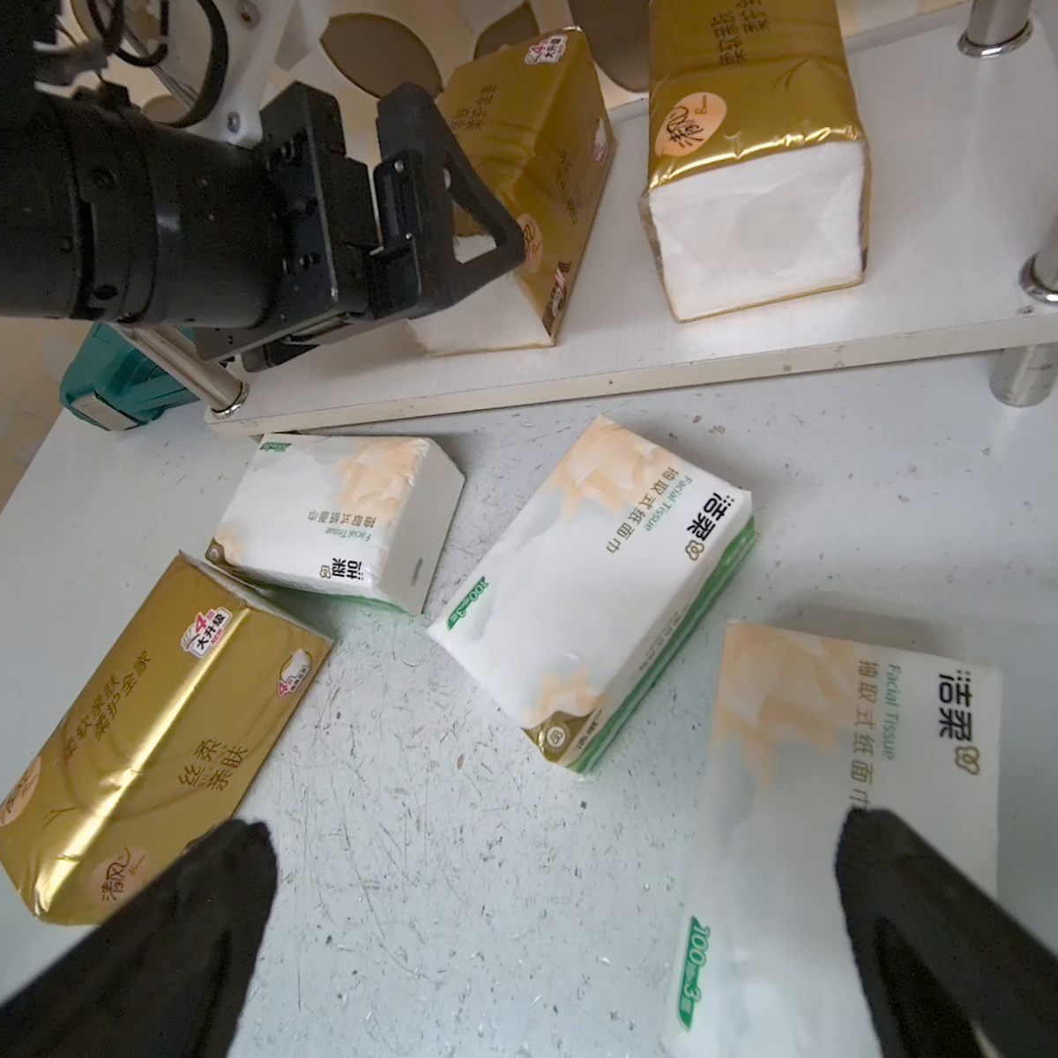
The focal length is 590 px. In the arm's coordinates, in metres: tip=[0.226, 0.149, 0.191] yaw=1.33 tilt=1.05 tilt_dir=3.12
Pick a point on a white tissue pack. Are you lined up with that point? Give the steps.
White tissue pack: pixel (843, 725)
Spot straight below the gripper: (687, 884)
Gap right in the picture ≈ 0.059 m
Gap up in the picture ≈ 0.044 m
Picture right, in the arm's axes = (cos(yaw), sin(yaw)) = (cos(1.33), sin(1.33)) = (0.238, 0.971)
Picture up, in the arm's axes = (-sin(yaw), cos(yaw)) = (-0.971, 0.238)
Move = gap right × picture right + gap up × picture up = 0.059 × (0.238, 0.971) + 0.044 × (-0.971, 0.238) = (-0.029, 0.068) m
New position = tip + move = (0.226, 0.149) + (-0.029, 0.068) = (0.197, 0.217) m
Distance to move = √((-0.029)² + 0.068²) = 0.074 m
Lined up (within 0.02 m)? 0.074 ≥ 0.02, so no
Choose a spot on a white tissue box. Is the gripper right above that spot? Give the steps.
White tissue box: pixel (338, 516)
Spot straight below the gripper: (687, 884)
Gap right in the picture ≈ -0.177 m
Gap up in the picture ≈ 0.170 m
Picture right, in the arm's axes = (cos(yaw), sin(yaw)) = (cos(1.33), sin(1.33)) = (0.238, 0.971)
Picture up, in the arm's axes = (-sin(yaw), cos(yaw)) = (-0.971, 0.238)
Move = gap right × picture right + gap up × picture up = -0.177 × (0.238, 0.971) + 0.170 × (-0.971, 0.238) = (-0.207, -0.131) m
New position = tip + move = (0.226, 0.149) + (-0.207, -0.131) = (0.019, 0.018) m
Distance to move = √((-0.207)² + (-0.131)²) = 0.245 m
Lined up (within 0.02 m)? 0.245 ≥ 0.02, so no
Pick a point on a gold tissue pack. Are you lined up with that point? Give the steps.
Gold tissue pack: pixel (144, 769)
Spot straight below the gripper: (687, 884)
Gap right in the picture ≈ -0.255 m
Gap up in the picture ≈ 0.044 m
Picture right, in the arm's axes = (cos(yaw), sin(yaw)) = (cos(1.33), sin(1.33)) = (0.238, 0.971)
Picture up, in the arm's axes = (-sin(yaw), cos(yaw)) = (-0.971, 0.238)
Move = gap right × picture right + gap up × picture up = -0.255 × (0.238, 0.971) + 0.044 × (-0.971, 0.238) = (-0.103, -0.237) m
New position = tip + move = (0.226, 0.149) + (-0.103, -0.237) = (0.123, -0.088) m
Distance to move = √((-0.103)² + (-0.237)²) = 0.258 m
Lined up (within 0.02 m)? 0.258 ≥ 0.02, so no
